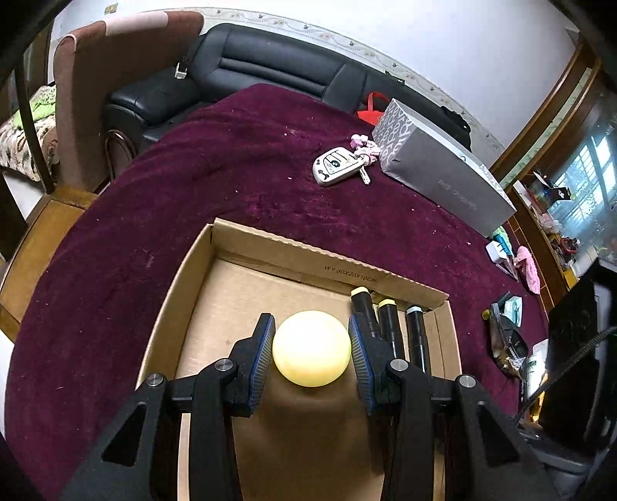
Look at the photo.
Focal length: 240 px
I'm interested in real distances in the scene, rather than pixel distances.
Straight-line distance, point (248, 344) to point (193, 137)?
Answer:
0.223 m
Which is at a greater distance from the camera, point (126, 300) or point (248, 344)?
Answer:
point (126, 300)
What's the depth to point (495, 170)?
Answer:
1.155 m
Say the depth of point (240, 299).
Answer:
0.145 m
